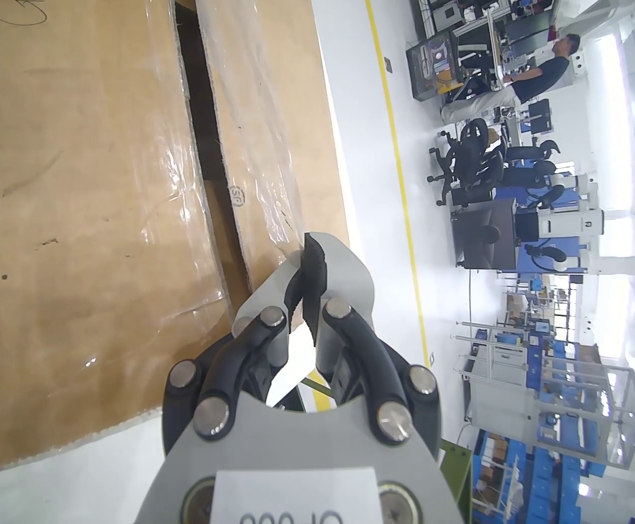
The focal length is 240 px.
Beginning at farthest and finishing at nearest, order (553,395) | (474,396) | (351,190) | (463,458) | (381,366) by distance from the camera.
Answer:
1. (474,396)
2. (553,395)
3. (351,190)
4. (463,458)
5. (381,366)

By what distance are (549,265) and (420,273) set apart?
6.339ft

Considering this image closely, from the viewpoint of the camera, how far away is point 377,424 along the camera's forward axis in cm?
5.8

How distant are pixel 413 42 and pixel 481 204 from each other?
2.078 m

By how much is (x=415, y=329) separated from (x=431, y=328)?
0.473 metres

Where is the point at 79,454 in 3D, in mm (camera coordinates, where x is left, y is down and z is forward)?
(219, 179, 196)

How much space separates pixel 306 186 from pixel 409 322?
237.4 cm

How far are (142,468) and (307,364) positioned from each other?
0.243 m

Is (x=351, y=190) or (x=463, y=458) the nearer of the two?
(x=463, y=458)

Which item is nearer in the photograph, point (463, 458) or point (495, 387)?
point (463, 458)

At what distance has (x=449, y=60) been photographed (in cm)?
208.1

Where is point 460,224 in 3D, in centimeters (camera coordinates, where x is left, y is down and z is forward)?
(-189.2, -49.2, 320.1)

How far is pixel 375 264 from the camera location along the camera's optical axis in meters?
1.809

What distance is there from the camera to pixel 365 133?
5.474ft

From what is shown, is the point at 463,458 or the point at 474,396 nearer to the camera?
the point at 463,458

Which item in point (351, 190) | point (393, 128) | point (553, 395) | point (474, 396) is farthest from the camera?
point (474, 396)

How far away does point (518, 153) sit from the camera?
261.5cm

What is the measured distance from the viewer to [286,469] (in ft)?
0.172

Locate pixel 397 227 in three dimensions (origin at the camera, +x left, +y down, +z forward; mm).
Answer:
(-658, -286, 2047)

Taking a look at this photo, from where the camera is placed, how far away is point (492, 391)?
11.358 ft

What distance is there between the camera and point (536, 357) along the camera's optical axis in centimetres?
304.9

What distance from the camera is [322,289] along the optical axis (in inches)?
3.90

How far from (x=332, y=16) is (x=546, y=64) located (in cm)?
235.4
